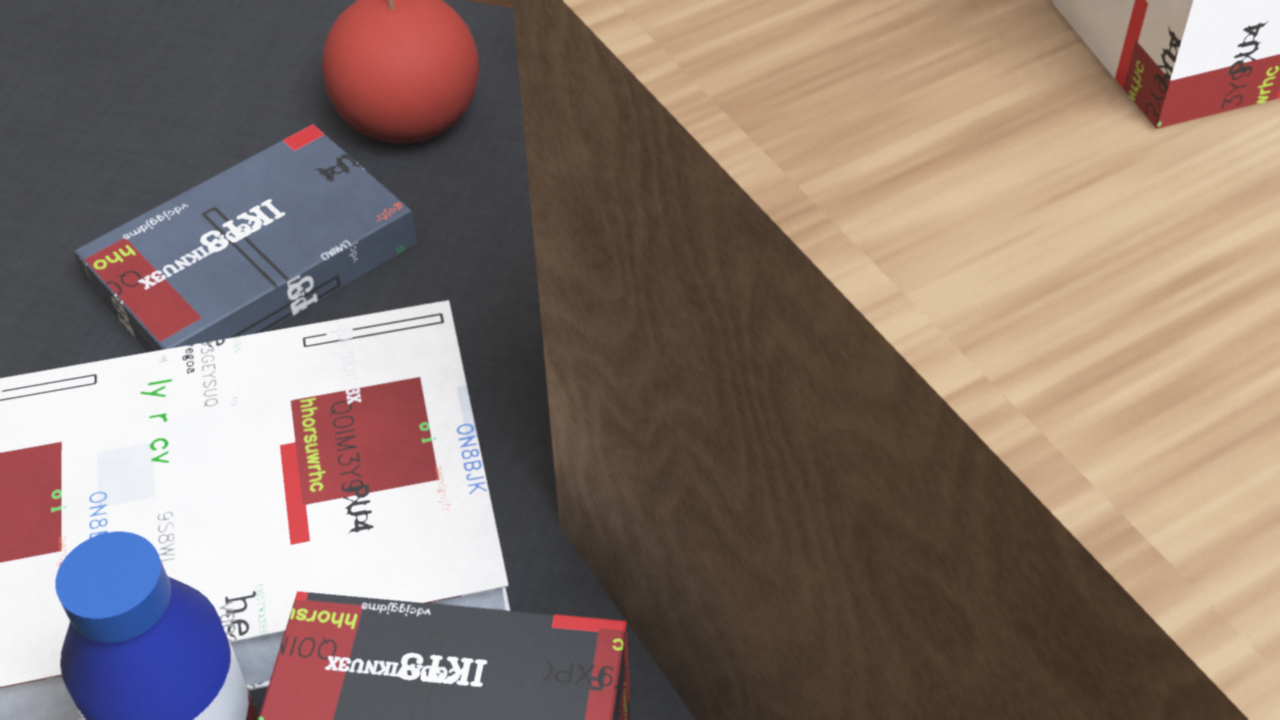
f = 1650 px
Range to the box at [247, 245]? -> The depth is 71.4 cm.
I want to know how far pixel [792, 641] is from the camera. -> I'd estimate 46.7 cm.
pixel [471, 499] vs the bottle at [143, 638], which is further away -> Pixel [471, 499] is more distant.
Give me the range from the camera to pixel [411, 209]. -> That's 75.9 cm.
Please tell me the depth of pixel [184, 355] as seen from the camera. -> Approximately 65.7 cm.
